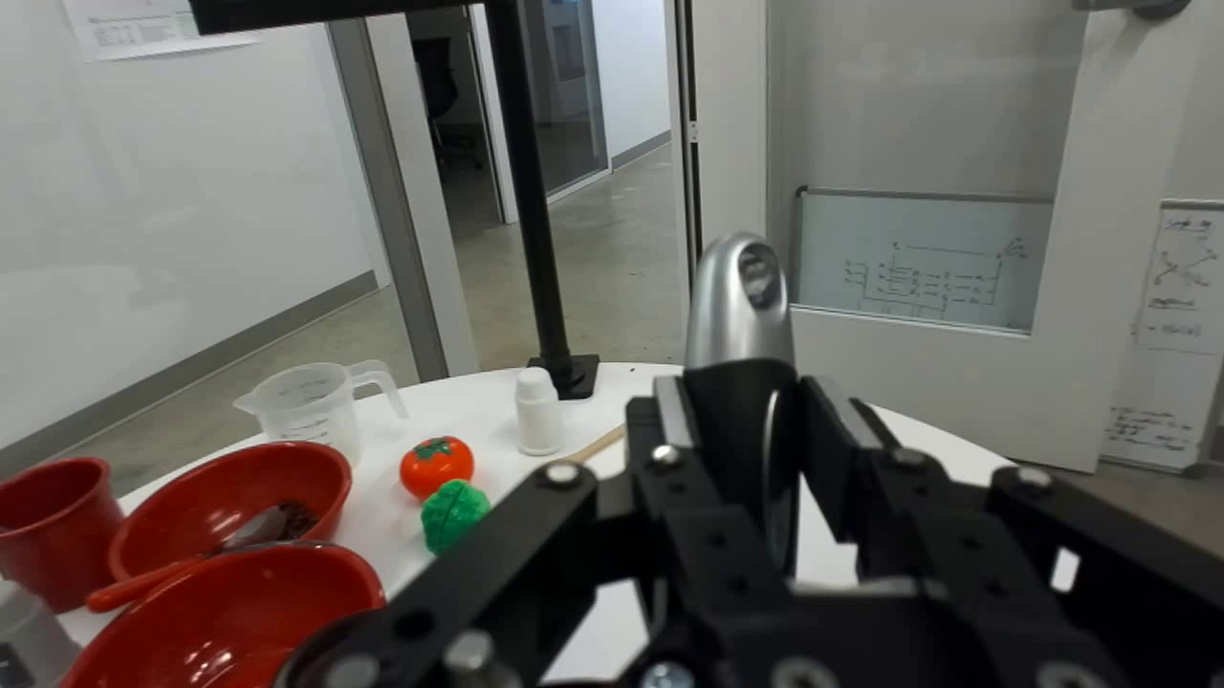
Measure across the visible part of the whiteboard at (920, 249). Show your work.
Actual size ~ 32.4 cm
Opposite edges: (916, 318), (925, 194)
Size in the image = sqrt((925 - 916)**2 + (318 - 194)**2) = 124 px
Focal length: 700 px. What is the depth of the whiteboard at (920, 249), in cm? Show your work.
Distance = focal length * actual size / size in the image = 700 * 32.4 / 124 = 182.9 cm
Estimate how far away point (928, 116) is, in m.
1.564
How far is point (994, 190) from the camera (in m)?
1.575
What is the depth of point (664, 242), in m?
3.357
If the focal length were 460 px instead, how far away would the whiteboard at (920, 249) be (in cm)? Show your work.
Distance = focal length * actual size / size in the image = 460 * 32.4 / 124 = 120.2 cm
